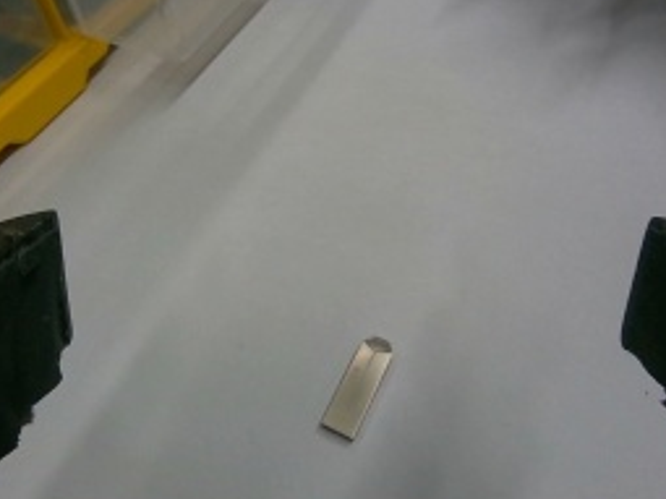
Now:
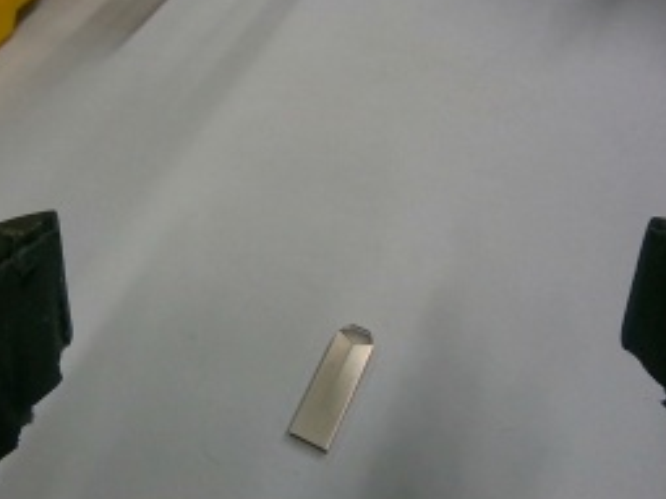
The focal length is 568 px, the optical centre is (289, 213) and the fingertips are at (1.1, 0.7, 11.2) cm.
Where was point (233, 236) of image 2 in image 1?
[272, 261]
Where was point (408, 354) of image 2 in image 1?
[423, 360]
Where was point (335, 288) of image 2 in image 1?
[359, 305]
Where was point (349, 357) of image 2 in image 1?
[372, 362]
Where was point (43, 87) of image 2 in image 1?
[111, 135]
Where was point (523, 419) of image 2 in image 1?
[523, 417]
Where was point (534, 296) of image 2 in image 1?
[533, 313]
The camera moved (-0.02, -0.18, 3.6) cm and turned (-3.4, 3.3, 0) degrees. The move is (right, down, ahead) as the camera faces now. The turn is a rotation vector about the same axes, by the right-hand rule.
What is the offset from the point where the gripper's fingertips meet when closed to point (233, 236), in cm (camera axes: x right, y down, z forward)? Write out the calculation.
Same point in image 1: (272, 261)
Lens distortion: small
Corrected for the turn = (272, 261) rotated by (3.4, -3.3, 0) degrees = (239, 227)
Parallax in y = 227 - 236 = -9 px, too small to triangulate
Estimated depth ≈ 20.2 cm
Right of the camera = (x - centre x) * depth / focal length = (233 - 289) * 20.2 / 568 = -2.0 cm
Down from the camera = (y - centre y) * depth / focal length = (236 - 213) * 20.2 / 568 = 0.8 cm
Offset = (right, down, depth) - fingertips = (-2.0, 0.8, 20.2) - (1.1, 0.7, 11.2) = (-3.1, 0.1, 9.0) cm
If I closed now, would that point be between the fingertips? no
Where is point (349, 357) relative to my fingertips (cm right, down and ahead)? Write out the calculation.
Same point in image 1: (372, 362)
Lens distortion: small
Corrected for the turn = (372, 362) rotated by (3.4, -3.3, 0) degrees = (338, 326)
Parallax in y = 326 - 357 = -31 px
Pixels from centre = 326 - 213 = 113 px
Depth = (focal length * move down - pixels from centre * move ahead) / parallax = (568 * (-0.18) - 113 * 3.6) / (-31) = (-102.24 - 406.8) / (-31) = -509.04 / (-31) = 16.4 cm
Right of the camera = (x - centre x) * depth / focal length = (349 - 289) * 16.4 / 568 = 1.7 cm
Down from the camera = (y - centre y) * depth / focal length = (357 - 213) * 16.4 / 568 = 4.2 cm
Offset = (right, down, depth) - fingertips = (1.7, 4.2, 16.4) - (1.1, 0.7, 11.2) = (0.6, 3.5, 5.2) cm
If I closed now, would that point be between the fingertips? no
